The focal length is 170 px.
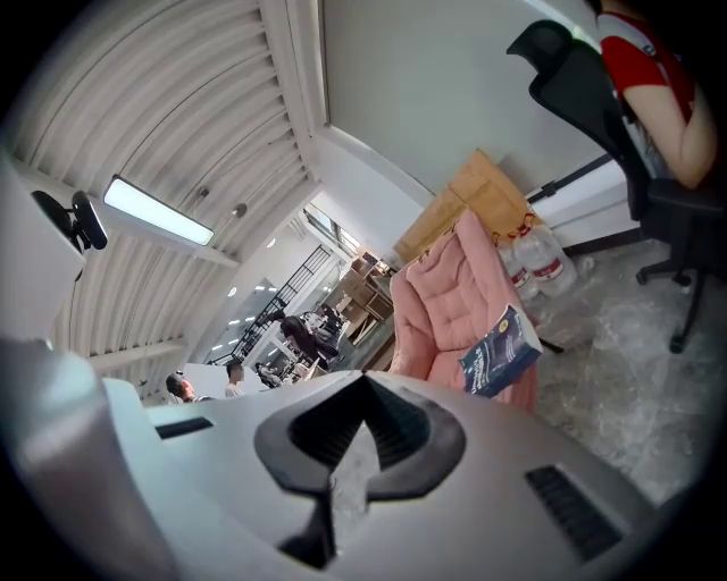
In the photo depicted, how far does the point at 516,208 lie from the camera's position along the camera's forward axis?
2.469 feet

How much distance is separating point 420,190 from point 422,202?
0.137m

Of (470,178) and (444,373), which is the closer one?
(444,373)

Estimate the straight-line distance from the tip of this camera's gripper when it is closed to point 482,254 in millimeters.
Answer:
564

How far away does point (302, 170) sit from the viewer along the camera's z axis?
2.151 meters

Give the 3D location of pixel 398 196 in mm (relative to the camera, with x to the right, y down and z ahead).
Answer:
(328, -918, 1587)

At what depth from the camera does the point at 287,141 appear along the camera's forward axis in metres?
1.548

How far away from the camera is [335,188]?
2.299m

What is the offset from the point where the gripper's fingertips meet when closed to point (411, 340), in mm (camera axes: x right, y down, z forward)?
(225, 196, 669)

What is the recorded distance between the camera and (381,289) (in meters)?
2.720

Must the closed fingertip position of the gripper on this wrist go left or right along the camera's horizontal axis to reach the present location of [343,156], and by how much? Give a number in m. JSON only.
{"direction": "left", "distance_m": 0.226}

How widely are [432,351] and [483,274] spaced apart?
1.423ft

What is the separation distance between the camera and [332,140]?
1.480 meters

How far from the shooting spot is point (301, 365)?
2.032 metres

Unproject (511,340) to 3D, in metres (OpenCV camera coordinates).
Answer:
(0.306, 0.110, 0.287)

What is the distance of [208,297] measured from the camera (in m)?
2.023

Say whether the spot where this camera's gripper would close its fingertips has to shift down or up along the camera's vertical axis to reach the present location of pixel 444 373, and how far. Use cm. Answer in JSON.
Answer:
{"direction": "down", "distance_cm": 30.2}

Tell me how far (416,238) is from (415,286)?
1.186 metres

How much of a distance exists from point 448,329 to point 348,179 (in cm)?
201.5

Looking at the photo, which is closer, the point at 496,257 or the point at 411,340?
the point at 496,257

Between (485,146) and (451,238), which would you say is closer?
(451,238)

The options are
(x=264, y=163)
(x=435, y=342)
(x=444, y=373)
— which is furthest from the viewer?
(x=264, y=163)

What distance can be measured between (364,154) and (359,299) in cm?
213.1

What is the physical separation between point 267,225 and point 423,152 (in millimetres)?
2209

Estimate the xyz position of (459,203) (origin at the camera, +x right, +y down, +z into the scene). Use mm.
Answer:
(691, -624, 1097)

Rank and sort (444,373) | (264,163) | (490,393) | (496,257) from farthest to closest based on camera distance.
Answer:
(264,163), (444,373), (496,257), (490,393)

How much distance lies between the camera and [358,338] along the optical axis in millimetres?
2964
